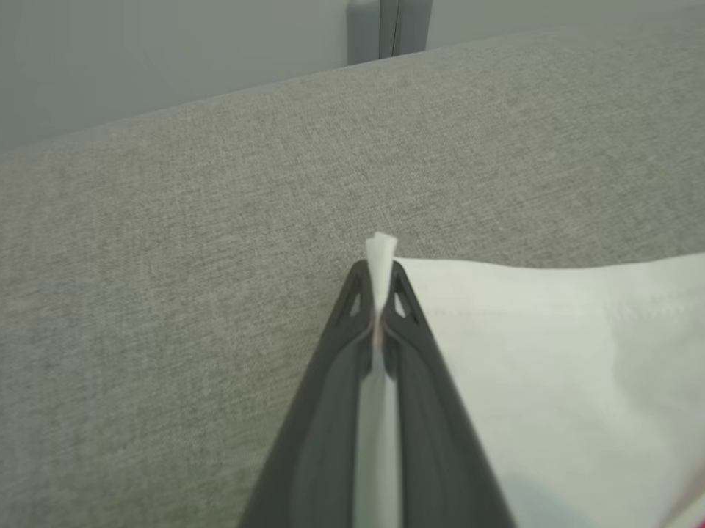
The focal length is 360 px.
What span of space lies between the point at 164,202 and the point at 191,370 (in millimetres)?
62

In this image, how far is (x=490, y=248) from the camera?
0.389 ft

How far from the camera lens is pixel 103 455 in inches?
3.68

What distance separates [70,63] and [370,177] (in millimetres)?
409

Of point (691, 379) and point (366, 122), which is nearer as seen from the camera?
point (691, 379)

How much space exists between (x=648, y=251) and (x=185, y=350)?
0.504 feet

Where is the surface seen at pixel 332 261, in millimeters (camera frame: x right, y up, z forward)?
(-6, 1, 117)

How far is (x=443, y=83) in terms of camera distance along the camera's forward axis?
0.16m

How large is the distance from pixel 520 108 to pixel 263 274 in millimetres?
129

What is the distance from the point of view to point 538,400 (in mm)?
100

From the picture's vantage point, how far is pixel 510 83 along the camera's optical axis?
0.16 meters

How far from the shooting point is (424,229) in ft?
0.40

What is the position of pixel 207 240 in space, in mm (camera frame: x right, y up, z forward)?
(-48, 8, 121)

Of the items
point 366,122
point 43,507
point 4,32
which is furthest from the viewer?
point 4,32

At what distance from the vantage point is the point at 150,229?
12.4cm

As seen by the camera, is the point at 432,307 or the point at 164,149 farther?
the point at 164,149

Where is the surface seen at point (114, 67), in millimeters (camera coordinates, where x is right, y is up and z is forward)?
(-254, 210, 376)

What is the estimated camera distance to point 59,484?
91 millimetres

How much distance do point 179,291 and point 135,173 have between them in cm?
5.7

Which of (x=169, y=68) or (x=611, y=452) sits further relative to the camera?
(x=169, y=68)

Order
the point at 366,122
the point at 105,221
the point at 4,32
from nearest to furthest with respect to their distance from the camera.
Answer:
the point at 105,221
the point at 366,122
the point at 4,32

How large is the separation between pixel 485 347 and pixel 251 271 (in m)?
0.08

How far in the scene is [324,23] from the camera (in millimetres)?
403
